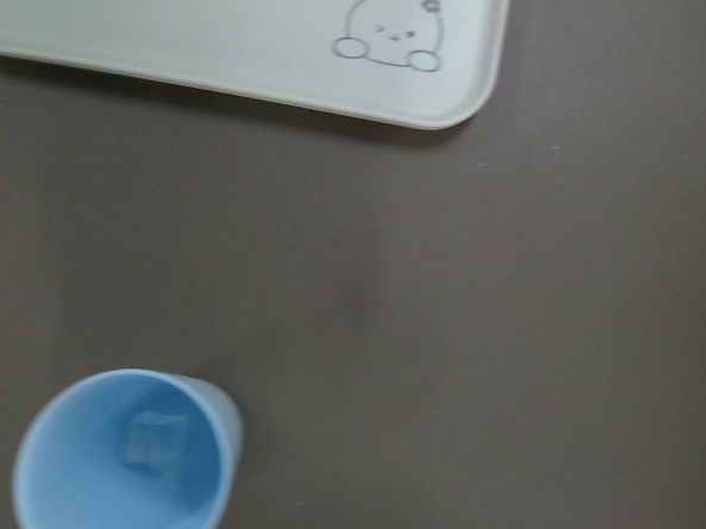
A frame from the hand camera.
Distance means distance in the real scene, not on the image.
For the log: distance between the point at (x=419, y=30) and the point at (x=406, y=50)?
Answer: roughly 1.4 centimeters
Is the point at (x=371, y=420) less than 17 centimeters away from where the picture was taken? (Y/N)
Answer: N
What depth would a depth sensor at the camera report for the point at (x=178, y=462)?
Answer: roughly 27.1 centimeters
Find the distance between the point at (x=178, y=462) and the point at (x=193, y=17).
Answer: roughly 23.6 centimeters
